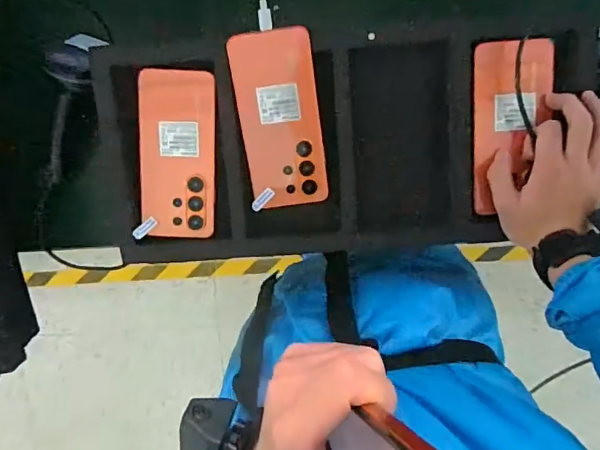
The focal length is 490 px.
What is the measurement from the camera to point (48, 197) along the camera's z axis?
58.5cm

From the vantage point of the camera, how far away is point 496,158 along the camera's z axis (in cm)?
48.3

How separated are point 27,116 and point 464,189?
0.484 meters

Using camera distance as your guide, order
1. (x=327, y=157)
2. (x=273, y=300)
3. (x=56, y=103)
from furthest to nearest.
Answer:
1. (x=273, y=300)
2. (x=56, y=103)
3. (x=327, y=157)

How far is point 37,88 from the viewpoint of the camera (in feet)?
1.791

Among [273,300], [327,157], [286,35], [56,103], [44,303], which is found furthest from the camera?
[44,303]

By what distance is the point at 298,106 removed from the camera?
1.569 ft

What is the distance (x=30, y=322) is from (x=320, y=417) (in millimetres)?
513

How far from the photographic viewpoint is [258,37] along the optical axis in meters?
0.456

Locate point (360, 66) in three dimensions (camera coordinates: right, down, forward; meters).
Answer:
(0.060, -0.157, 0.481)

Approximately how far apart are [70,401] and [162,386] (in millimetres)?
277

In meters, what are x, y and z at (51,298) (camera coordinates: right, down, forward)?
(-0.702, 0.207, 1.390)

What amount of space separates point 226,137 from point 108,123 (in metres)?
0.194

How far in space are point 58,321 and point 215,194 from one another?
1.105 meters

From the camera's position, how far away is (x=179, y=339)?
141.7cm

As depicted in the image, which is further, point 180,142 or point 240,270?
point 240,270

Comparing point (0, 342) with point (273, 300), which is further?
point (273, 300)

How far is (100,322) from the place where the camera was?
1.407 metres

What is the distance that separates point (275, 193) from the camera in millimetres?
508

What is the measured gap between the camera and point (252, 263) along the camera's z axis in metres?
1.400

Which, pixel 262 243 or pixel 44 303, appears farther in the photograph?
pixel 44 303

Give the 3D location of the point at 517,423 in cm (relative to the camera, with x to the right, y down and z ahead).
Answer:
(14.7, 13.4, 32.5)

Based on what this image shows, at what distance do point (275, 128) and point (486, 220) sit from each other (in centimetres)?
23.6
